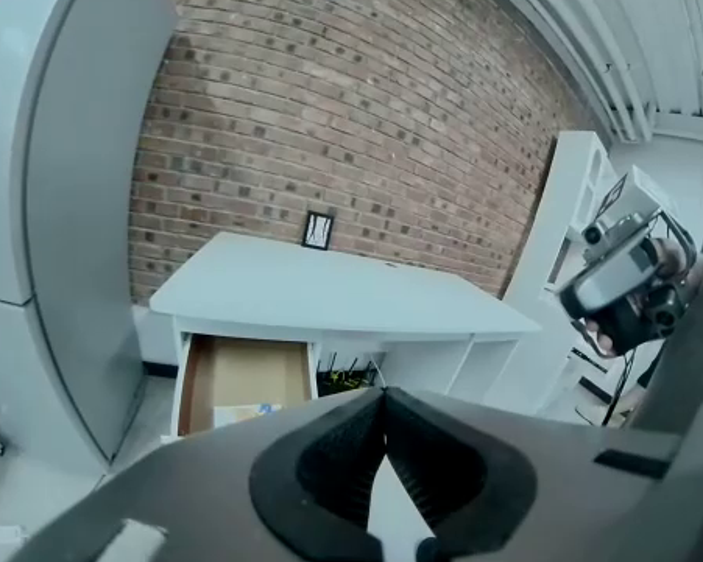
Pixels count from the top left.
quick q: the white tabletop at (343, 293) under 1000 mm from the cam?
yes
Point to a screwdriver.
I'd need a view that shows the screwdriver, and this one doesn't.
